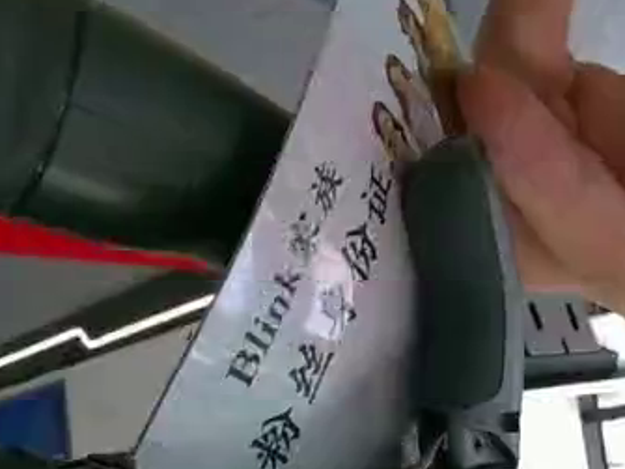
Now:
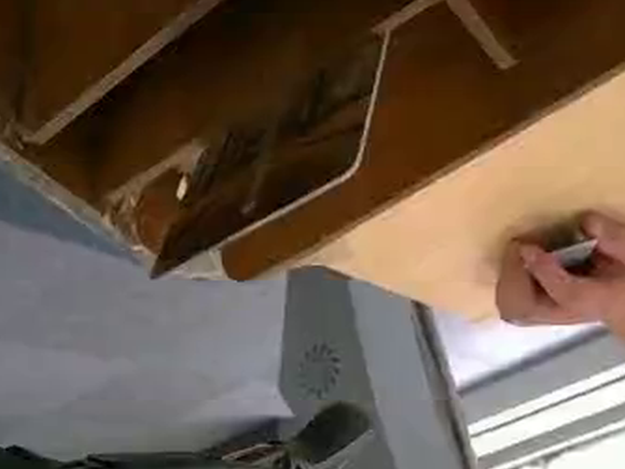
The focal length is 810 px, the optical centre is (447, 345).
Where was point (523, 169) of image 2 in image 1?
out of view
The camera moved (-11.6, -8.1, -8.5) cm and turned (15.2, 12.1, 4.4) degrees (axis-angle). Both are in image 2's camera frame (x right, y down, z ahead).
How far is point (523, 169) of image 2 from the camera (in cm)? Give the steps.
In image 1: out of view, so can't triangulate
Estimated depth ≈ 48.3 cm
